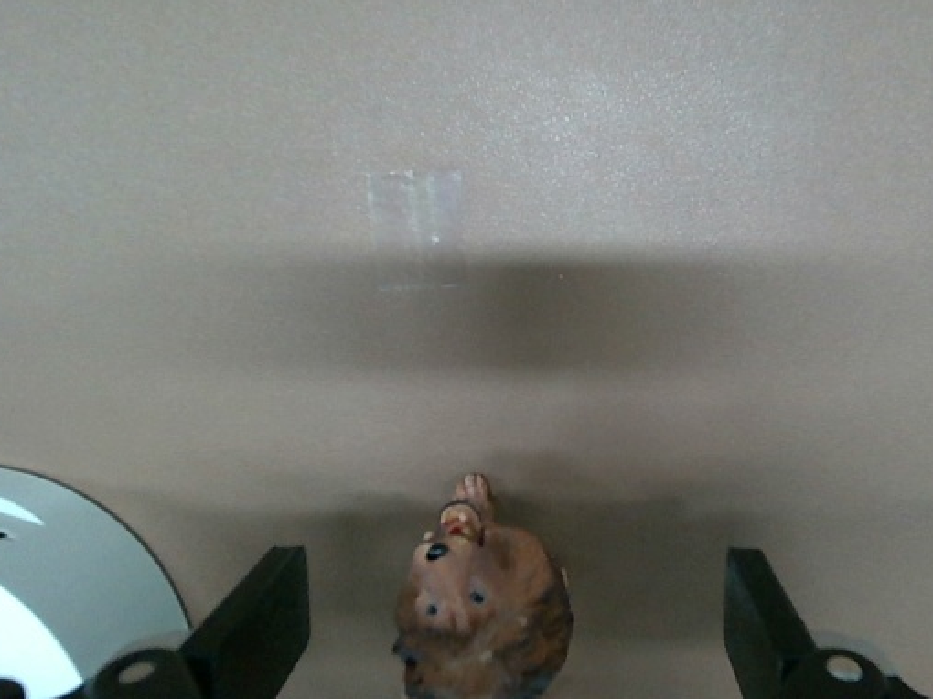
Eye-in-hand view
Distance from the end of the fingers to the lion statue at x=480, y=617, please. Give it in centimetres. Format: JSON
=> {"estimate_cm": 4.0}
